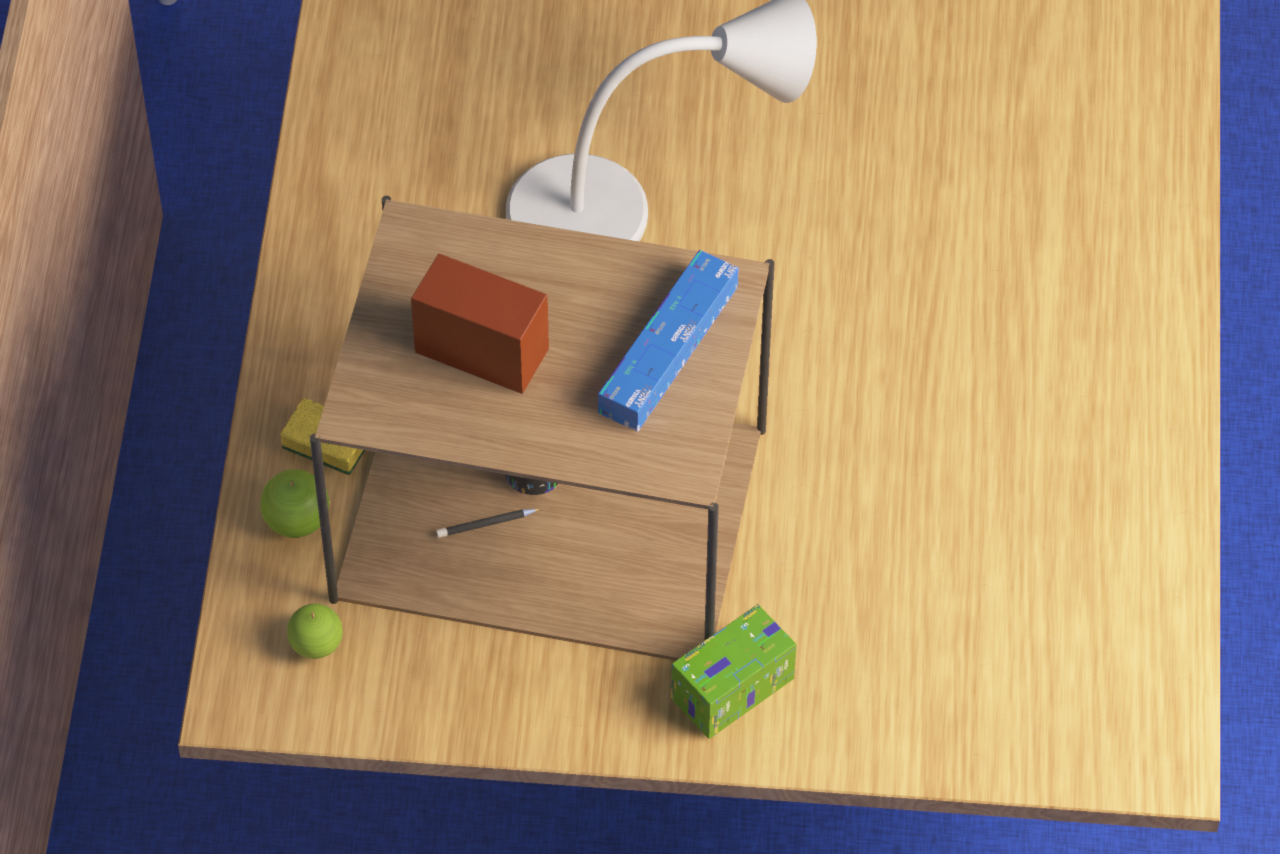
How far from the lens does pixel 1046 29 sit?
4.83 meters

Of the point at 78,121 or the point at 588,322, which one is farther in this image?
the point at 78,121

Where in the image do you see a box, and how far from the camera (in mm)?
(668, 340), 4140 mm

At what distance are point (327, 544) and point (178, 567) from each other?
95.2 centimetres

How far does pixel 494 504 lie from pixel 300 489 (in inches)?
8.67

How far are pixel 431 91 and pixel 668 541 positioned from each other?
27.48 inches

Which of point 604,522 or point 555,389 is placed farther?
point 604,522

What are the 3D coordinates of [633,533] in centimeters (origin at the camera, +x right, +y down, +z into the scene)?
(-0.7, 11.8, 442.3)

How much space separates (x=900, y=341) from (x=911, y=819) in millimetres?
717

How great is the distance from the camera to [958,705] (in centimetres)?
431.0

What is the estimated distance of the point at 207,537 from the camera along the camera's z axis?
5.22m

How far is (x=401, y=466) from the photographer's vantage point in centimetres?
447.1

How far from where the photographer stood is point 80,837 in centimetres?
497.0

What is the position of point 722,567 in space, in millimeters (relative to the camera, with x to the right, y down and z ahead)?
(91, 154, 4398)

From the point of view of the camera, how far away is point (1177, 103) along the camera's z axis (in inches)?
187.85

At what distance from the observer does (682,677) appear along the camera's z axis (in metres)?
4.25

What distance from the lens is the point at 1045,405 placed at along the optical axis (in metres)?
4.53

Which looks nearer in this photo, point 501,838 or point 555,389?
point 555,389
